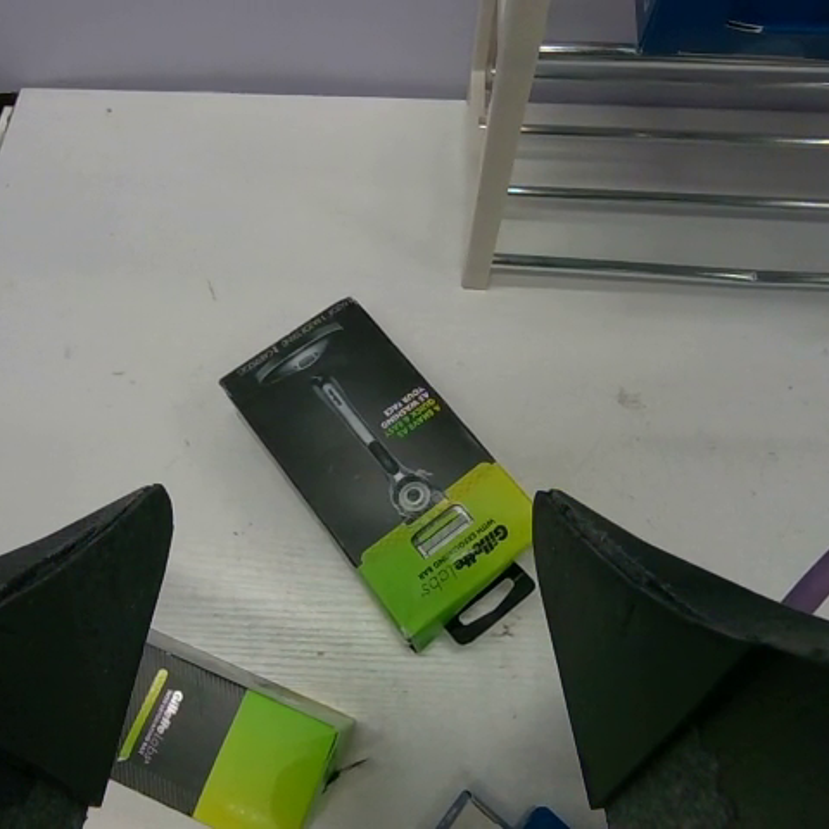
If this photo were flipped top to bottom, which half would the part of the black-and-green razor box seen at x=225, y=746 appear in, left or right?
A: right
B: left
Answer:
B: left
Suppose the image is mirrored so that its top and bottom trade places. Is the black-and-green razor box seen at x=225, y=746 then on the right or left side?
A: right
B: left
Answer:
B: left
